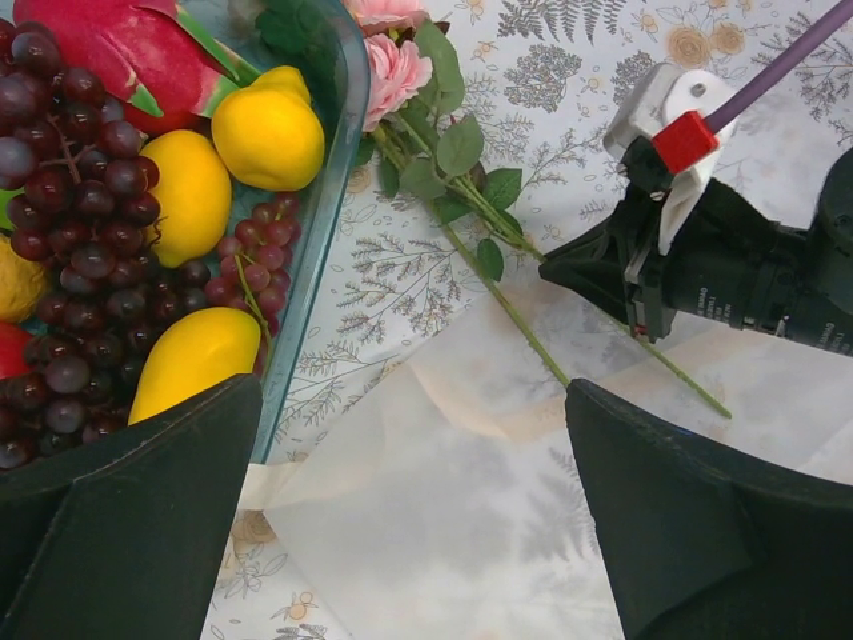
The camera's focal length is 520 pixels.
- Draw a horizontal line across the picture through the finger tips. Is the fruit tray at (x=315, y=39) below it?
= no
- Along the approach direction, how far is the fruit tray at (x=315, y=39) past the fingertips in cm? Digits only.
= 28.5
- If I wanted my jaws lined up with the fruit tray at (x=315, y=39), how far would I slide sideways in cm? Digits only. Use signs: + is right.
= -6.8
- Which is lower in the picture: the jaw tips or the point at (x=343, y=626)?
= the point at (x=343, y=626)
